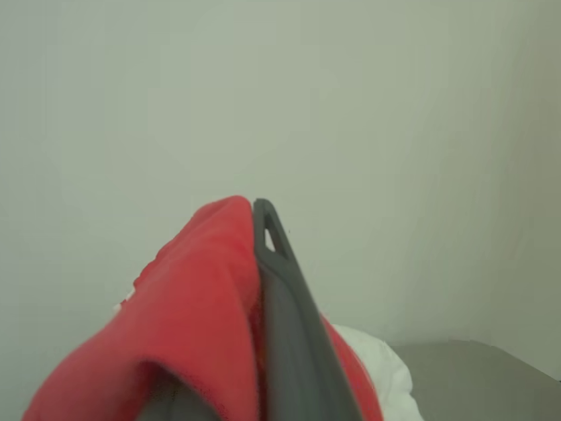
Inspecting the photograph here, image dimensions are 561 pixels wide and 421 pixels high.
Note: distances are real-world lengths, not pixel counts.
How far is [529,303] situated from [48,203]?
1.08m

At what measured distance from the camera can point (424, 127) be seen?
647 mm

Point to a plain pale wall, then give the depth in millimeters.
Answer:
(72, 92), 422 millimeters

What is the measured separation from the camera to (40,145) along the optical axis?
427 mm

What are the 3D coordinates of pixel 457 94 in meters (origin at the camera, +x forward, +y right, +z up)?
(0.644, 0.323, 0.213)

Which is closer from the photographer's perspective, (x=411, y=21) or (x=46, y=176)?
(x=46, y=176)

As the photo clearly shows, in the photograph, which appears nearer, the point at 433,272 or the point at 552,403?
the point at 552,403

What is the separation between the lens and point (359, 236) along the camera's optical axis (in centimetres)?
67.5

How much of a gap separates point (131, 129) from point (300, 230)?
0.34 metres

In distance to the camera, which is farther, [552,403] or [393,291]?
[393,291]

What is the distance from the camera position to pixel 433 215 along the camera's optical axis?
725mm

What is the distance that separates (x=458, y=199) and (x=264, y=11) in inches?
21.15

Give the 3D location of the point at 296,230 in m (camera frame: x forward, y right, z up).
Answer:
(0.615, 0.029, -0.038)

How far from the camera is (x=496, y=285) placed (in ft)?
2.72

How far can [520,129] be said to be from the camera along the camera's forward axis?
72.6cm

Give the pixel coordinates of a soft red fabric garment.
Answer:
(194, 308)

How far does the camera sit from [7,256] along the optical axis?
45.7 cm

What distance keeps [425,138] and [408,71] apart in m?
0.13

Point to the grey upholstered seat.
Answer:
(496,389)

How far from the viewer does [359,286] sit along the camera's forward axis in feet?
2.35
